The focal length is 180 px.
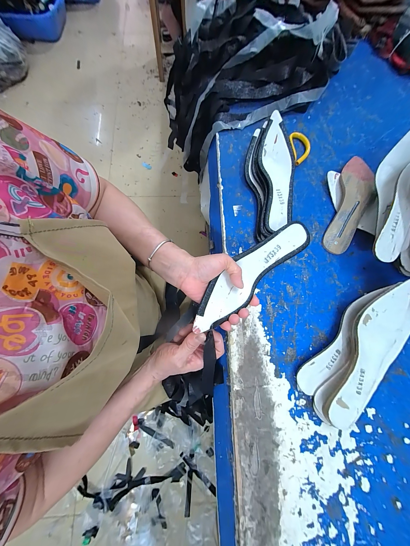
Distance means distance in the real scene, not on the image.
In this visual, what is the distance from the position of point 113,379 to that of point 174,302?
0.22 metres

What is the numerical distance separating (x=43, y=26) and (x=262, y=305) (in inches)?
93.12

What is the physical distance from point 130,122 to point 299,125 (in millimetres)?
1292

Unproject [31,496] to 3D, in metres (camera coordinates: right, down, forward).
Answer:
(-0.209, 0.269, 0.216)

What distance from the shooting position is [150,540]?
72.9cm

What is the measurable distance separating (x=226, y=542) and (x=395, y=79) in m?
1.16

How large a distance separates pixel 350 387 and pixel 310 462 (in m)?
0.14

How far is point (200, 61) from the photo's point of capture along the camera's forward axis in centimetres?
42.8

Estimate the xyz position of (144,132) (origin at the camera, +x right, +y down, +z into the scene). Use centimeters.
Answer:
(-41.7, -97.6, 124.4)

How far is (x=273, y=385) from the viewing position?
1.026 ft

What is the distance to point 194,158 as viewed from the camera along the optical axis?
1.862 ft

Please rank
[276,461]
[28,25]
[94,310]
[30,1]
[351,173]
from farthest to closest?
[28,25] > [30,1] > [351,173] > [276,461] > [94,310]

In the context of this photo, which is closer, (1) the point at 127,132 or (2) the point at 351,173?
(2) the point at 351,173

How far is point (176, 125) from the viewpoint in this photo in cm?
62.0

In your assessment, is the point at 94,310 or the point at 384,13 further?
the point at 384,13

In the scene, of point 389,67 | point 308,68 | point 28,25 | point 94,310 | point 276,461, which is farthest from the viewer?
point 28,25

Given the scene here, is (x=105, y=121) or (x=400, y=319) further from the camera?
(x=105, y=121)

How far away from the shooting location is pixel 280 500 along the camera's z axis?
0.901ft

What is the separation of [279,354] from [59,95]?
6.697 feet

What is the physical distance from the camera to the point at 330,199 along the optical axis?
405mm

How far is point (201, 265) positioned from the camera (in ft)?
0.85

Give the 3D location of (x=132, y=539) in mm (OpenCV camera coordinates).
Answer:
(-294, 1090, 732)

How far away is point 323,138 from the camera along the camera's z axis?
454mm
